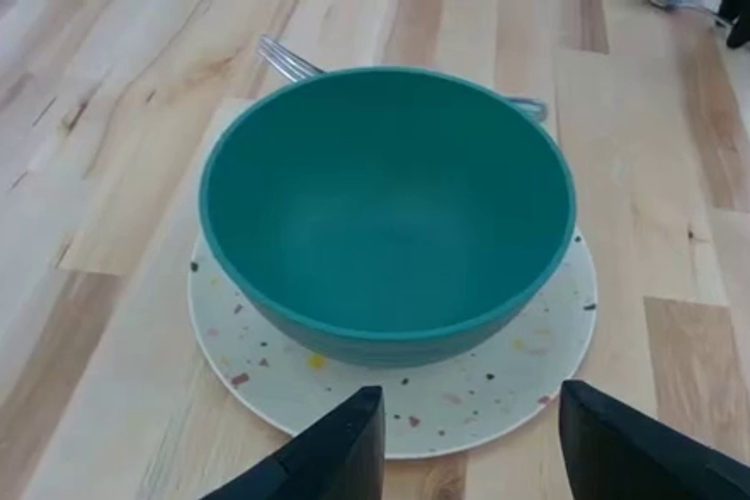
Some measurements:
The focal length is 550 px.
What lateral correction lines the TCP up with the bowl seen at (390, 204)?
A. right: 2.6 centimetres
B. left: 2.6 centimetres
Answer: B. left: 2.6 centimetres
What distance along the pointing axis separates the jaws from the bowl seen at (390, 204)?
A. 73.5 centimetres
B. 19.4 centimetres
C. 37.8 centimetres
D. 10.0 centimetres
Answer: B. 19.4 centimetres
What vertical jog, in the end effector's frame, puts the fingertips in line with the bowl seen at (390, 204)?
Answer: up: 0.9 centimetres
